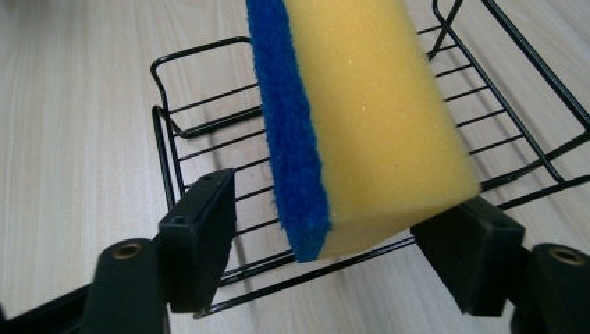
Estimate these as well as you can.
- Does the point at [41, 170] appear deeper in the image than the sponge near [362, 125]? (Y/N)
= Y.
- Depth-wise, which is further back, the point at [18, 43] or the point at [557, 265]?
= point at [18, 43]
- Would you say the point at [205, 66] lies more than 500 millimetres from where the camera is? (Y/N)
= N.
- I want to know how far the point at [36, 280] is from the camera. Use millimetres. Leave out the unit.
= 193
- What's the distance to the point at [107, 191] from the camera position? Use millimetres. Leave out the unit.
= 213
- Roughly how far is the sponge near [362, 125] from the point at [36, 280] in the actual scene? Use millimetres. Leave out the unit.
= 239
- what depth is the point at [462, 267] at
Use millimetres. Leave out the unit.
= 74
